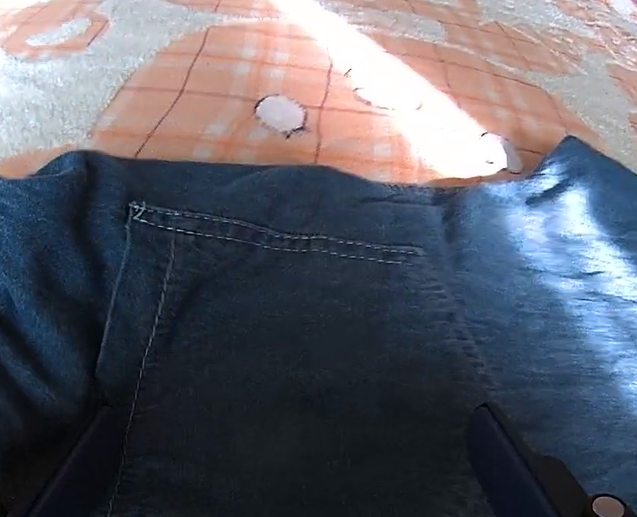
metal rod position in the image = No metal rod in view
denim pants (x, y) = (292, 350)
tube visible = No
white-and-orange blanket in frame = Yes
